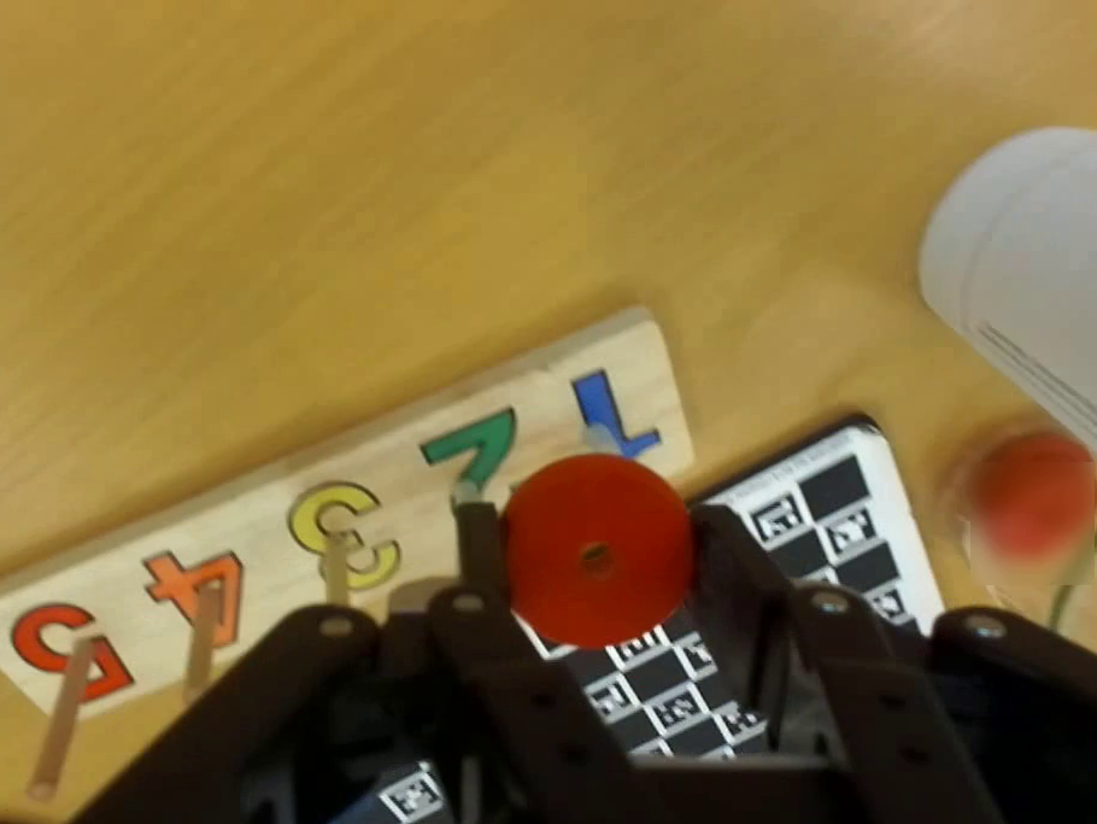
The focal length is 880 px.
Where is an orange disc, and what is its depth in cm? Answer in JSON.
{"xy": [596, 516], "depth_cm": 15.8}
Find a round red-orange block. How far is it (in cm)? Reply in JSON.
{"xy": [1036, 492], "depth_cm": 28.6}
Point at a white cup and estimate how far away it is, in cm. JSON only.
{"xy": [1062, 251], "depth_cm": 20.1}
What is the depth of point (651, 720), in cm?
32.4
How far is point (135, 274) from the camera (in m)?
0.222
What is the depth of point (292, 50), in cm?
20.1
